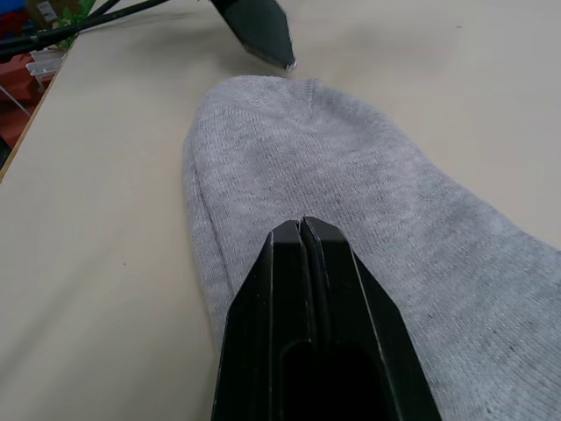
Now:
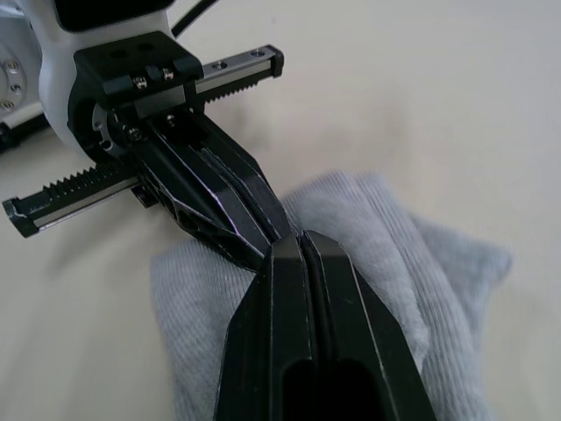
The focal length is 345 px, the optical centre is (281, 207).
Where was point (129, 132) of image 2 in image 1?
moved
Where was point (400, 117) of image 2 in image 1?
out of view
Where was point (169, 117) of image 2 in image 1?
moved
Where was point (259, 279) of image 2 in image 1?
on the gripper
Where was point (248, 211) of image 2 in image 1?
moved
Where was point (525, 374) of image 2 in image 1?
out of view
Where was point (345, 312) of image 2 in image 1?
on the gripper
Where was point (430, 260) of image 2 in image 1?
moved
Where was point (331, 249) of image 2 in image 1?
on the gripper
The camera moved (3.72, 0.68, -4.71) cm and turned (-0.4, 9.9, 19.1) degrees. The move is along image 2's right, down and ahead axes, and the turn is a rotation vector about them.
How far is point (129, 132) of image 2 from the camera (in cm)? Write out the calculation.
Same point in image 1: it moved, so can't triangulate
Estimated depth: about 12.3 cm
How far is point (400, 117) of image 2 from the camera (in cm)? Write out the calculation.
Same point in image 1: out of view, so can't triangulate
Estimated depth: about 17.7 cm
